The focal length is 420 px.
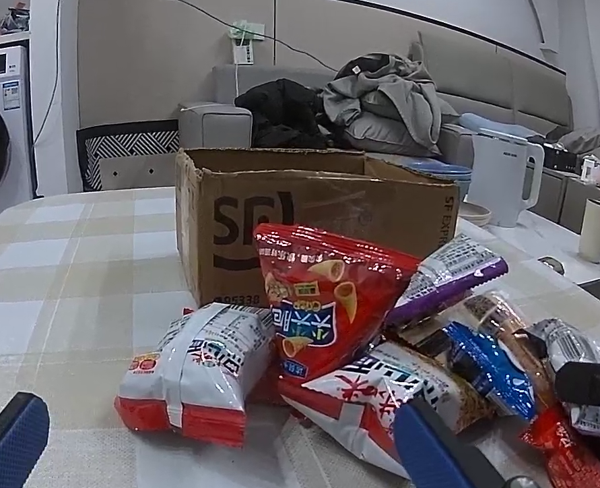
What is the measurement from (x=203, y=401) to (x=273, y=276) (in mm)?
82

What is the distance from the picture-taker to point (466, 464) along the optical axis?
7.9cm

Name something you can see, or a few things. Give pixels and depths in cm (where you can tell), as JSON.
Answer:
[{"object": "red chips bag", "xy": [318, 299], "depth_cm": 22.4}, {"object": "open cardboard box", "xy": [299, 219]}, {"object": "white-and-red packet", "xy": [191, 374], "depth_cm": 19.7}]

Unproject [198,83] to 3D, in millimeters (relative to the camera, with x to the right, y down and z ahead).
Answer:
(-550, -936, 2217)

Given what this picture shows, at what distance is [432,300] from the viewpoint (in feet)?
0.843

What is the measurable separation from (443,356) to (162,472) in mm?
180

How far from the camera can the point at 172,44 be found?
209.6cm

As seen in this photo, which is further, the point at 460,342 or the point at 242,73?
the point at 242,73

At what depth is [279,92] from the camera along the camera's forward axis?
2.122m

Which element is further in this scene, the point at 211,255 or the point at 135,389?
the point at 211,255

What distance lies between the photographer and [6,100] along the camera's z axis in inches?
58.98

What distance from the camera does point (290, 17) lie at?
2.320 m

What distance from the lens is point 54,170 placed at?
1631mm

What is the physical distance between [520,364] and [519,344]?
0.019 metres

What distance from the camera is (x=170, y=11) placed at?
2036 millimetres

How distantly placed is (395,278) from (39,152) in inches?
74.48

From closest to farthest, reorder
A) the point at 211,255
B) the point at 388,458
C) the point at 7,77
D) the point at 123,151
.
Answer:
the point at 388,458, the point at 211,255, the point at 7,77, the point at 123,151

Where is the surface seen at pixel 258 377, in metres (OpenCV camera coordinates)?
(-0.023, 0.080, 0.241)
